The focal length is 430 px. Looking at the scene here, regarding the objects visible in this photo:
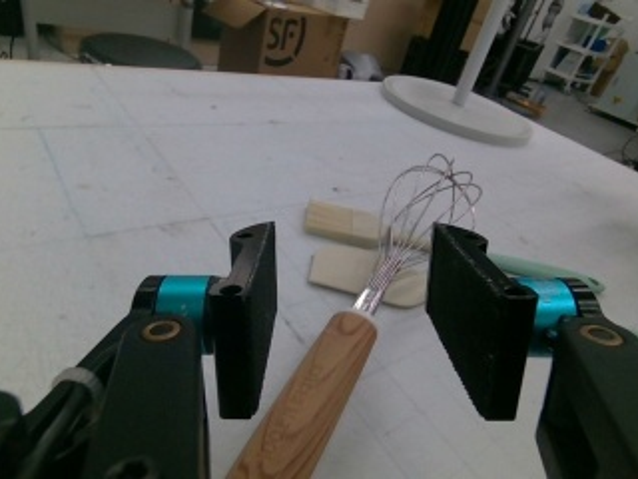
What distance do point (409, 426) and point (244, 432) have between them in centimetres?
6.5

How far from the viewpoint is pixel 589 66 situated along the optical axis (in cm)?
377.7

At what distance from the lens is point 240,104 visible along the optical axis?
41.0 centimetres

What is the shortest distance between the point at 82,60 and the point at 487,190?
1.110m

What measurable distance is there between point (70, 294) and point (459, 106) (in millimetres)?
530

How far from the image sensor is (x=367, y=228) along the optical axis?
0.877ft

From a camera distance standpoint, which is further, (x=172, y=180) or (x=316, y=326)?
(x=172, y=180)

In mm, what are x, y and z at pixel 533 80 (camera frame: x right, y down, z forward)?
(1933, -1431, 3904)

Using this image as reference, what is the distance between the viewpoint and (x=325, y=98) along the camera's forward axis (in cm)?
49.4

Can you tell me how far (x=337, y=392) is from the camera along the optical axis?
148 mm

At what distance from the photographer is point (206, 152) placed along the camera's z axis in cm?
31.3

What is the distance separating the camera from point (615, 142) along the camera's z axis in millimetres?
3205

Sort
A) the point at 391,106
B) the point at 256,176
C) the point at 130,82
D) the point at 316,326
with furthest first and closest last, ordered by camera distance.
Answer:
the point at 391,106 > the point at 130,82 > the point at 256,176 > the point at 316,326

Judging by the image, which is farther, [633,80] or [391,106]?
[633,80]

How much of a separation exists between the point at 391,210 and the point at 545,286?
0.231 meters

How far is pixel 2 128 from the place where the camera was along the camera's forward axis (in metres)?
0.271

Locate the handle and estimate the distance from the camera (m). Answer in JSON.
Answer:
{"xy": [316, 392], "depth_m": 0.145}

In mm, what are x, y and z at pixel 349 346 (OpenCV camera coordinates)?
(12, 40, 163)
